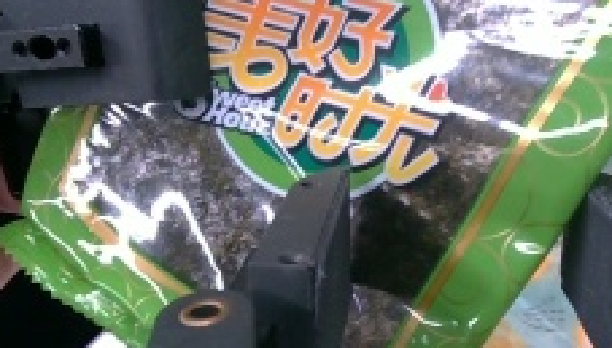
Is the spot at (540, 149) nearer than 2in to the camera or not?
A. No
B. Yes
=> A
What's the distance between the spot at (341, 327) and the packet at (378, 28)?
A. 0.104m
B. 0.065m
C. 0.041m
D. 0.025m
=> B
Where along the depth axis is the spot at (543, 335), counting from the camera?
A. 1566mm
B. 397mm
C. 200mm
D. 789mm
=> C
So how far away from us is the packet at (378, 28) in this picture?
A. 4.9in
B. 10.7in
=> A
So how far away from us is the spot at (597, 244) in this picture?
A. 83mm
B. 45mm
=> A
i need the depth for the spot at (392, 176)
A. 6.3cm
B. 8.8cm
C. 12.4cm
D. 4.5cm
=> C
